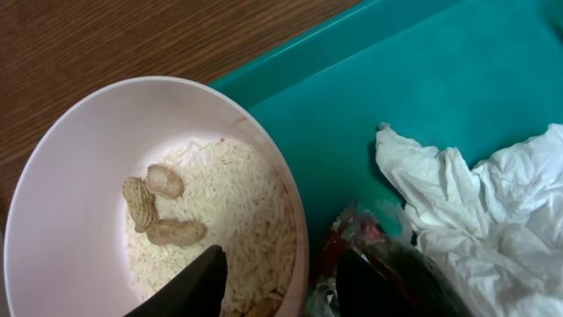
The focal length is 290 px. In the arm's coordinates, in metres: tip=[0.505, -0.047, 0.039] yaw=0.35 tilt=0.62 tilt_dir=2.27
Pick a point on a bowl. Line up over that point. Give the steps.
Bowl: pixel (135, 120)
Spot straight below the gripper: (289, 251)
Error right in the image ≈ -0.067 m
Error up in the image ≈ 0.053 m
Image right, in the arm's axes = (cos(yaw), sin(yaw)) = (cos(0.35), sin(0.35)) = (0.939, 0.343)
Image up, in the arm's axes = (-sin(yaw), cos(yaw)) = (-0.343, 0.939)
Move = error right * image right + error up * image up = -0.067 * (0.939, 0.343) + 0.053 * (-0.343, 0.939) = (-0.081, 0.027) m
Target = tip + move = (0.505, -0.047) + (-0.081, 0.027) = (0.424, -0.020) m
Length of the move = sqrt((-0.081)^2 + 0.027^2) = 0.085 m
Already lined up (within 0.02 m)? 0.085 >= 0.02, so no
